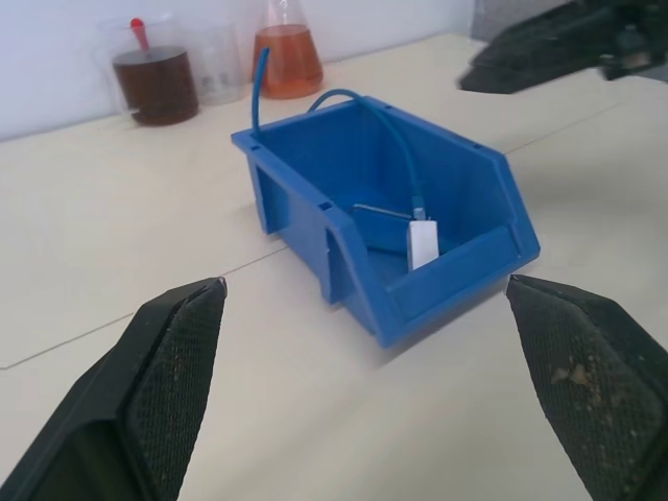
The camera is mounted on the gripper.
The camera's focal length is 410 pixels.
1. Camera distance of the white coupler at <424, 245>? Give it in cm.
27.9
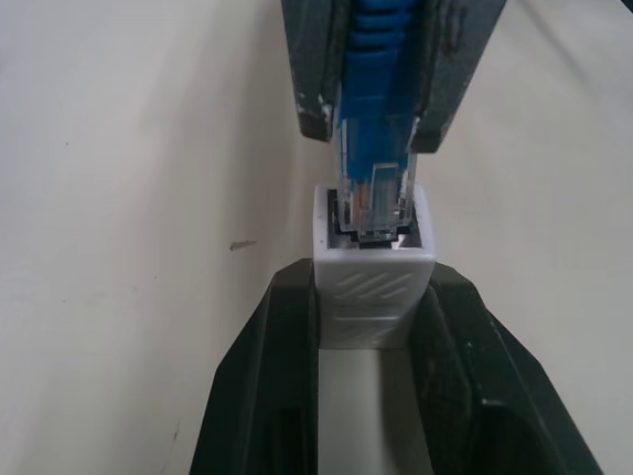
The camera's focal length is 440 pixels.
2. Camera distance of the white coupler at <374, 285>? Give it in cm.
7.6
